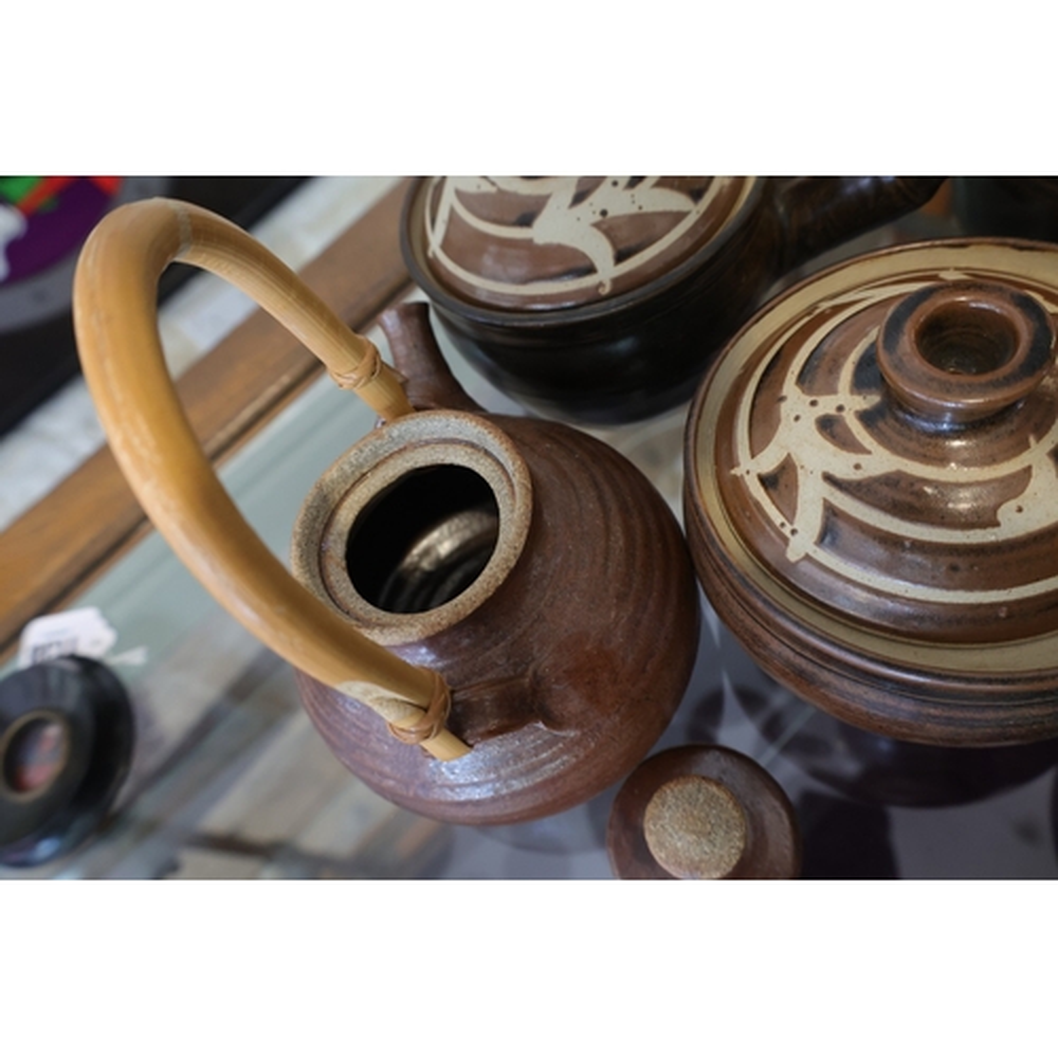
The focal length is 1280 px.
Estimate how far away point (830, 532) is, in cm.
41.1
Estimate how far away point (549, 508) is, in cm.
43.2
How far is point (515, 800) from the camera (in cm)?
43.3
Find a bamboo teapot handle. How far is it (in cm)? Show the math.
Location: (185, 462)
Endpoints: (117, 212), (439, 758)
Size in pixels = √((439 - 117)² + (758 - 212)²) = 634 px
Physical size ≈ 16.4 cm
Depth = focal length × physical size / size in pixels = 1280 × 16.4 / 634 = 33.1 cm
